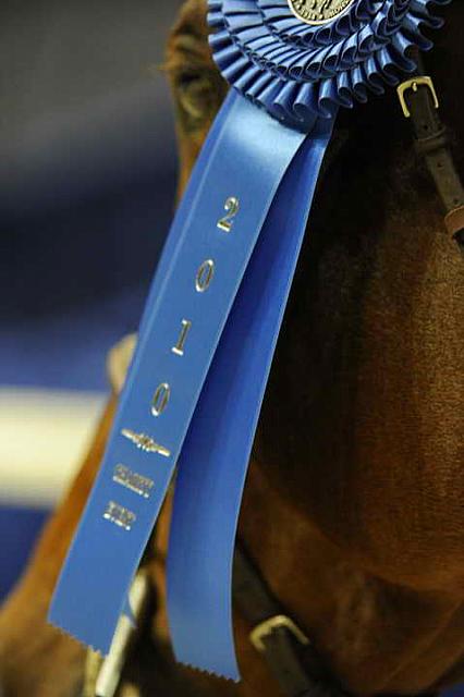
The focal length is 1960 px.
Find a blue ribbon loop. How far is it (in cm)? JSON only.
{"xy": [233, 429], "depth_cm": 95.9}
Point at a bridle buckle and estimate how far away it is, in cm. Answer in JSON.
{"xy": [271, 627], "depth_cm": 103.1}
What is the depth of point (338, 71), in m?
0.91
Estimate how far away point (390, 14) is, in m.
0.88
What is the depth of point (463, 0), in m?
0.88
